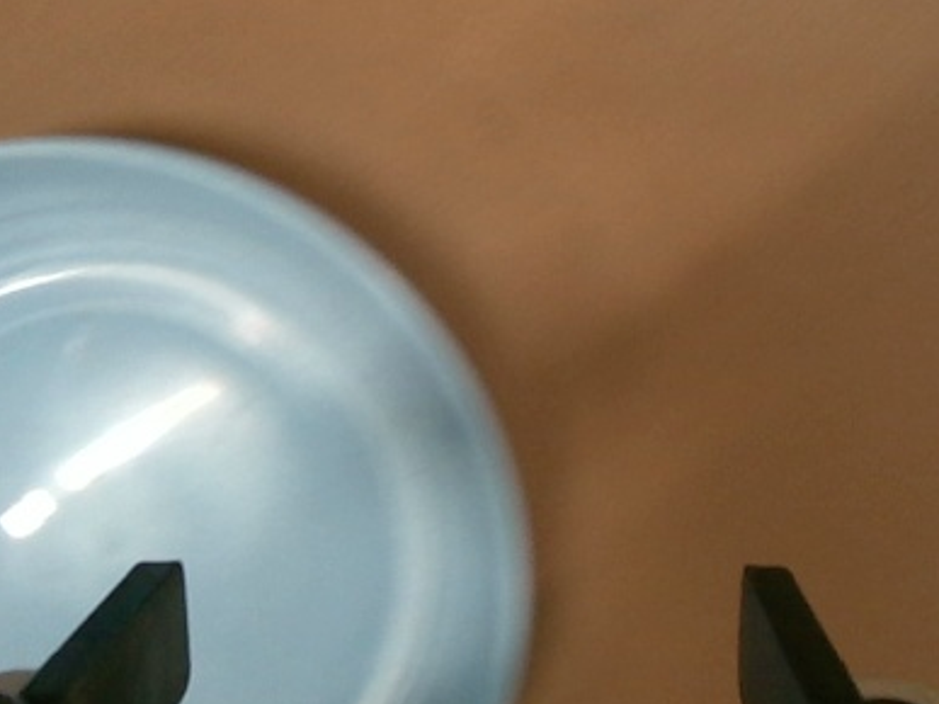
> Q: lateral offset of the blue plate near (x=42, y=362) from the end effector's fingertips. No need to be exact. Answer in a sentence.
The lateral move that lines the hand up with the blue plate near (x=42, y=362) is 0.11m left.
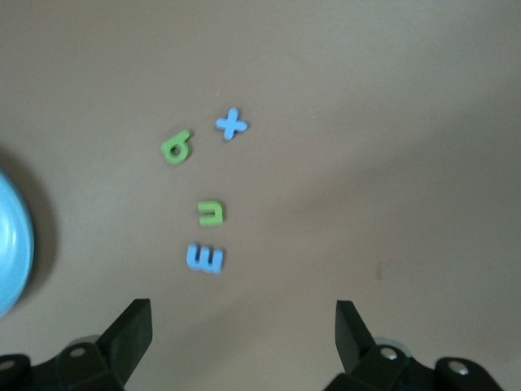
> Q: lateral offset of the blue plate near (x=17, y=238) from the end effector's fingertips. No need to be exact. Answer in a sentence.
The lateral move that lines the hand up with the blue plate near (x=17, y=238) is 0.24m left.
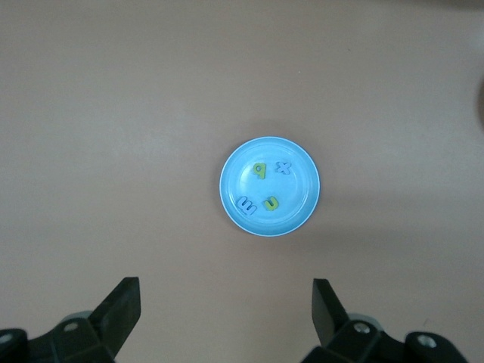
> Q: lateral offset of the blue plate near (x=269, y=178) from the end effector's fingertips. No need to be exact. Answer in a sentence.
The lateral move that lines the hand up with the blue plate near (x=269, y=178) is 0.06m right.
